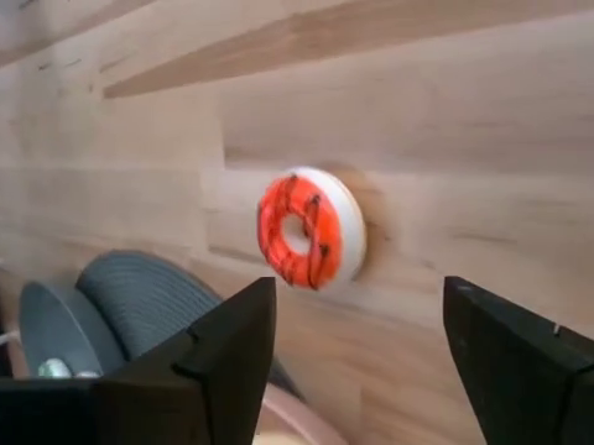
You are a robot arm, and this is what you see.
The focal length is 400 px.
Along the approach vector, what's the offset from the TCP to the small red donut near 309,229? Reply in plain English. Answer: In the gripper's forward direction, the gap from the tips to the small red donut near 309,229 measures 5.5 cm.
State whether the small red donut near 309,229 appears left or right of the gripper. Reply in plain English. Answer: With respect to the fingers, the small red donut near 309,229 is located on the left.
